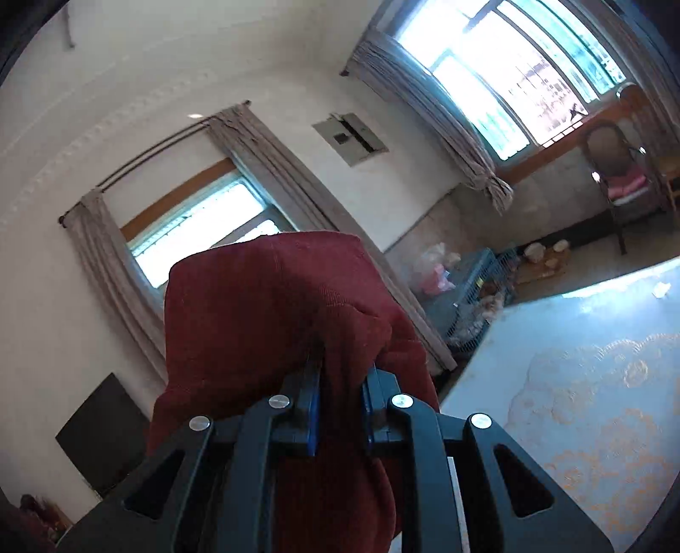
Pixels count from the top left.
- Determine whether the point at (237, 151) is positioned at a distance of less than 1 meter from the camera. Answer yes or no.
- no
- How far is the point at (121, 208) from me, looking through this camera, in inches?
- Maybe 61.8 inches.
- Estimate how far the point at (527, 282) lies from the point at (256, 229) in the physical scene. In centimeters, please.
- I get 257.1 centimeters.
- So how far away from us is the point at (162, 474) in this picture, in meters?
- Roughly 0.043 meters.
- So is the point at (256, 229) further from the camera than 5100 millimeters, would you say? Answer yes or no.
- no
